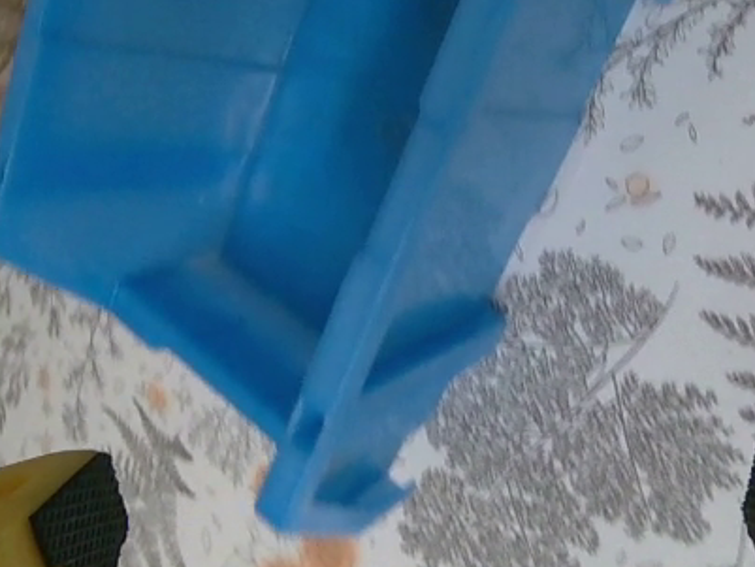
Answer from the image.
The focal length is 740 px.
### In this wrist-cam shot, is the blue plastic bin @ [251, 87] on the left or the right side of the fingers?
For the blue plastic bin @ [251, 87], it's left.

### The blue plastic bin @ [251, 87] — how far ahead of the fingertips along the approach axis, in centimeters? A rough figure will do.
23 centimeters.

